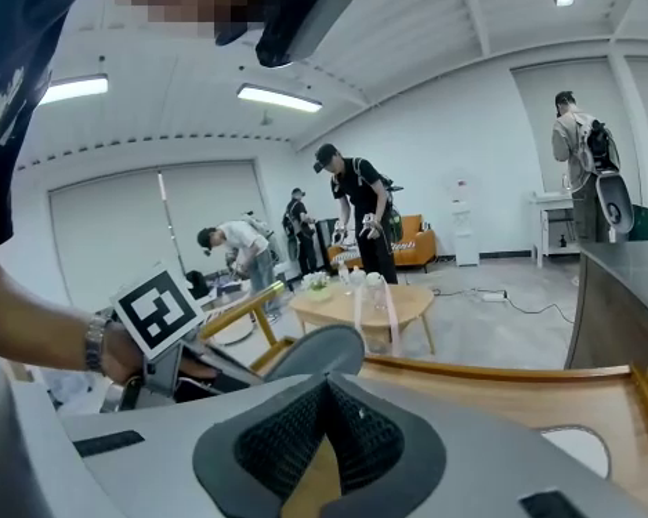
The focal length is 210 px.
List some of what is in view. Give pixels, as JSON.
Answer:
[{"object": "held slipper", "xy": [317, 351]}]

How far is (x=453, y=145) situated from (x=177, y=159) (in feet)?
13.059

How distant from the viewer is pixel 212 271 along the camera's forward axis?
10.553 feet

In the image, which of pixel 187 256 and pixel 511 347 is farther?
pixel 187 256

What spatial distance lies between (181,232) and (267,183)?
1750 millimetres

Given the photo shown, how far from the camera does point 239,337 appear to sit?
198.1cm

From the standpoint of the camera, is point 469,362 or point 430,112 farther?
point 430,112

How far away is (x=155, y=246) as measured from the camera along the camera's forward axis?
104.47 inches

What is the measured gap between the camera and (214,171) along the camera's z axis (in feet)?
10.718

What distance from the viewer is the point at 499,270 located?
6.600ft

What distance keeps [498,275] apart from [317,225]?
2.945 m

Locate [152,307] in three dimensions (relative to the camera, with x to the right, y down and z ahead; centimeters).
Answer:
(-15.1, 4.0, 15.2)

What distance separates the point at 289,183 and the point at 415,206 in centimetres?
243.6

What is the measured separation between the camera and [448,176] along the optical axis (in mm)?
2566

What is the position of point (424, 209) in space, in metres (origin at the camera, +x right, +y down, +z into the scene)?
(1.504, -0.760, 2.933)

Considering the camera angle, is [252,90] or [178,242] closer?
[252,90]

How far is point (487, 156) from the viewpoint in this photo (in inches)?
84.39

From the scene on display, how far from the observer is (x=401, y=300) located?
1036mm
